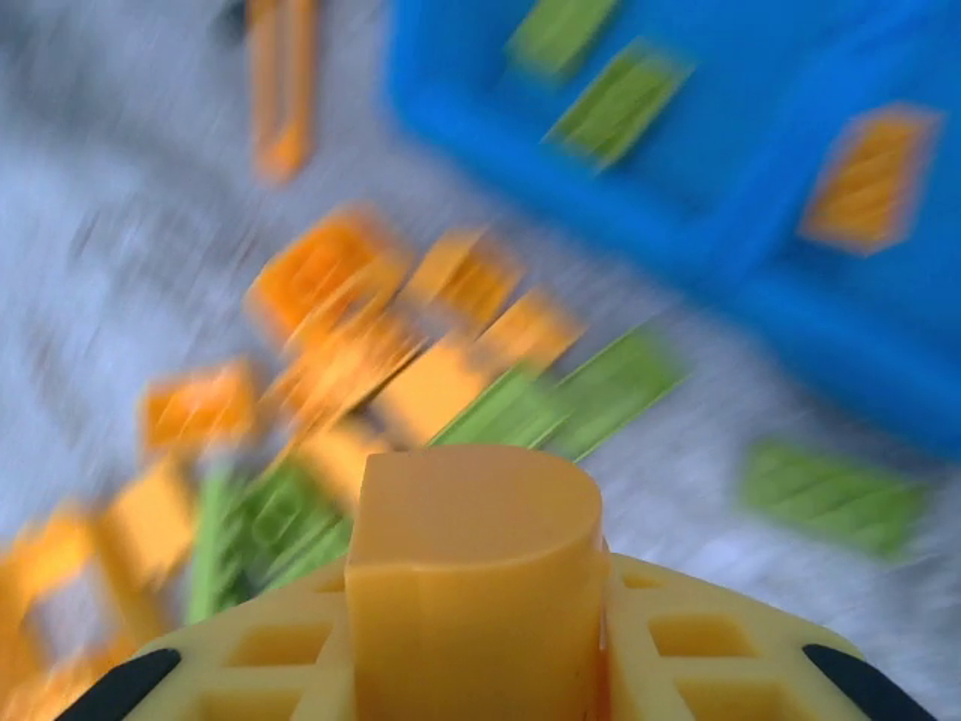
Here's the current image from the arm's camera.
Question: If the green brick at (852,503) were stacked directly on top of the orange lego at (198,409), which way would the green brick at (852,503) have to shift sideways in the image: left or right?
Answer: left

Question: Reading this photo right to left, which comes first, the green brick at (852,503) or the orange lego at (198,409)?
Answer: the green brick

